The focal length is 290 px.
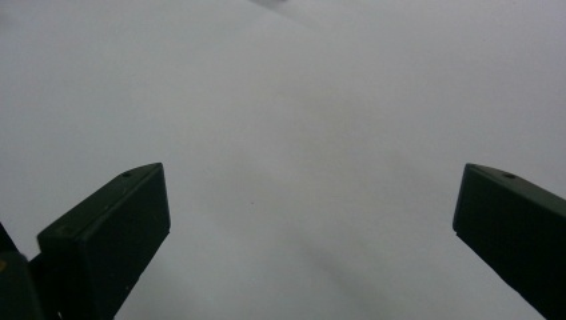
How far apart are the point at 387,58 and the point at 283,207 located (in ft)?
0.508

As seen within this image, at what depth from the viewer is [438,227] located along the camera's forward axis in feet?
0.561

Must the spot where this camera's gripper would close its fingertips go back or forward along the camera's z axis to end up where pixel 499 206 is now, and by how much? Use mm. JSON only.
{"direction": "back", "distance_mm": 35}

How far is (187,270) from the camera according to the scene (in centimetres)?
16.5

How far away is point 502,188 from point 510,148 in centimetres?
15.3

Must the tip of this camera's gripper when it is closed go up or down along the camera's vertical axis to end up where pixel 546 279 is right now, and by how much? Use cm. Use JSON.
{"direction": "down", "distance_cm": 2.1}

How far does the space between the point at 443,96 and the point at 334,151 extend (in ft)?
0.320

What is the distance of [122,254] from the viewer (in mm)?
68

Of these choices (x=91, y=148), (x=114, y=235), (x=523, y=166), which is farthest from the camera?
(x=91, y=148)

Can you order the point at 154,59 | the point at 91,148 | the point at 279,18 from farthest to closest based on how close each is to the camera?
the point at 279,18
the point at 154,59
the point at 91,148

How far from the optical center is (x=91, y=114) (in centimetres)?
22.6

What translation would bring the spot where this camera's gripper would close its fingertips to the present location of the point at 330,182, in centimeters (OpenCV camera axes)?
(2.2, 0.8, 7.5)

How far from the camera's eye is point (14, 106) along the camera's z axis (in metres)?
0.234

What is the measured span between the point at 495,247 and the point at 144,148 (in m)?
0.205

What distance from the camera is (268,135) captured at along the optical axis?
20.8 cm

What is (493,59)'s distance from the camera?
0.234 m

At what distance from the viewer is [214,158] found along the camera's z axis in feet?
0.658

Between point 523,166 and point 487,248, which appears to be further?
point 523,166

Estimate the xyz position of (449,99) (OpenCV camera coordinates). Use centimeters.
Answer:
(12.5, -4.5, 21.6)

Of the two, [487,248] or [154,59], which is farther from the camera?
[154,59]

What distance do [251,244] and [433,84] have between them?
7.13 inches

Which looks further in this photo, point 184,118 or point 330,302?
point 184,118

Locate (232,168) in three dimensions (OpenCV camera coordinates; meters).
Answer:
(-0.033, 0.006, 0.196)

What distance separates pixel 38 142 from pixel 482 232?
0.906 feet

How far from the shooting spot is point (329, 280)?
159 mm

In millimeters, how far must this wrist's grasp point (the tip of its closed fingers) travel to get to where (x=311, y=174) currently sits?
80

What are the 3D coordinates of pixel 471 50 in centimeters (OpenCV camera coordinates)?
(15.8, -9.2, 24.0)
